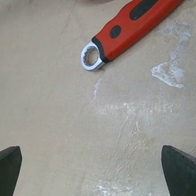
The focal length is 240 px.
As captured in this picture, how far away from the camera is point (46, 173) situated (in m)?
0.30

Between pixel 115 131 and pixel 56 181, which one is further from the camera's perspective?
pixel 56 181

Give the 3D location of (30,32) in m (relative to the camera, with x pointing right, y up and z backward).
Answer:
(-0.100, 0.096, -0.350)

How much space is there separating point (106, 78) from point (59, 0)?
0.14 metres

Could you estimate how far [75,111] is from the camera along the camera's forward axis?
283mm

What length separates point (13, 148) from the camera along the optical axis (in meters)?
0.13

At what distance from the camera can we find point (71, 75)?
291 mm

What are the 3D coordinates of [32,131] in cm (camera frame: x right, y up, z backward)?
(-9.0, -4.4, -32.9)

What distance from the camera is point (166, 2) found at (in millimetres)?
209

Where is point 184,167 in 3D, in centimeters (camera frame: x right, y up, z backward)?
(3.9, -3.1, -11.0)

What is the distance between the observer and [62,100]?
297 millimetres

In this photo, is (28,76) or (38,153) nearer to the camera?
(38,153)

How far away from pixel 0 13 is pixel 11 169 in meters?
0.36

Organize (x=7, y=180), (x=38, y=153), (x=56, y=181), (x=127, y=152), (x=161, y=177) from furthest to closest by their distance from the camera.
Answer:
(x=38, y=153)
(x=56, y=181)
(x=127, y=152)
(x=161, y=177)
(x=7, y=180)

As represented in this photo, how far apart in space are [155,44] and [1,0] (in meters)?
0.31

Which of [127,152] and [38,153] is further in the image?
[38,153]

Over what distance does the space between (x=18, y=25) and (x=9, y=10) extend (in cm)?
4.4

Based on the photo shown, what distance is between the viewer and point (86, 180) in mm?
265

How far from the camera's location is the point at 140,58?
236 mm

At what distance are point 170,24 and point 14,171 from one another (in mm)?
177

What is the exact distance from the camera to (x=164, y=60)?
0.22 meters

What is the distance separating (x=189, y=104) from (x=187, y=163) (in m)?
0.11

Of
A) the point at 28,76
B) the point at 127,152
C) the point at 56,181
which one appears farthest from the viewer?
the point at 28,76
